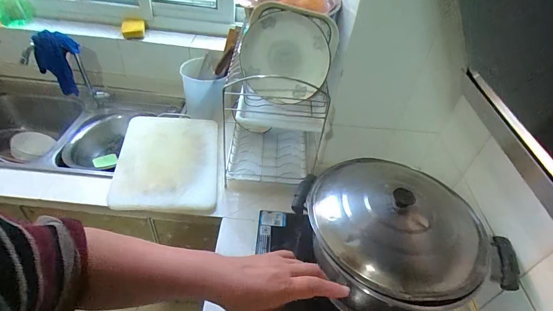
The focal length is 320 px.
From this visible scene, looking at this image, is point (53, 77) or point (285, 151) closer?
point (285, 151)

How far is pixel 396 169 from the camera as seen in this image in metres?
0.659

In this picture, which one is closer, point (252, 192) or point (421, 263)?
point (421, 263)

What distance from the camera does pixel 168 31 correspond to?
1.088 metres

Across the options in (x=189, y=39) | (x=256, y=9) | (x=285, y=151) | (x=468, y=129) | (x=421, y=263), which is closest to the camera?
(x=421, y=263)

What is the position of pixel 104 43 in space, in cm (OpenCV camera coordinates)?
(-59.8, -38.9, 110.9)

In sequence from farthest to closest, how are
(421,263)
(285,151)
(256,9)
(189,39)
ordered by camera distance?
(189,39)
(285,151)
(256,9)
(421,263)

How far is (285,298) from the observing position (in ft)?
1.140

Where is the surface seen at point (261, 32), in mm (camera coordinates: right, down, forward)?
(-34, -278, 718)

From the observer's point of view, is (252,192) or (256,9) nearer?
(256,9)

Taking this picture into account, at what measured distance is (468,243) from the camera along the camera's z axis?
55.4 cm

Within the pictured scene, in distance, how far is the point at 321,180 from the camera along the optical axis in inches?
25.97

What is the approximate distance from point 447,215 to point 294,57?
0.453 meters

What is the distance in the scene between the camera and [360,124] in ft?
2.816

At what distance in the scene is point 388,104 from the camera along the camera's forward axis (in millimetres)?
827

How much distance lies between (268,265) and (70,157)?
3.068 feet

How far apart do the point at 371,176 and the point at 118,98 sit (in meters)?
0.996

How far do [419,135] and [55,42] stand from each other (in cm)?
112.4

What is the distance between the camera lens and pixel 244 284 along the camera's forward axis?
0.349 metres

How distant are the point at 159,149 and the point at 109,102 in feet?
1.295

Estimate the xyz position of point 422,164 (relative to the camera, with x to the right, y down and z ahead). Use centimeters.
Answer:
(40.4, 2.5, 88.0)

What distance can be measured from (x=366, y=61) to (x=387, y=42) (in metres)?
0.059

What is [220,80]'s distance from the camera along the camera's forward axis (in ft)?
3.183
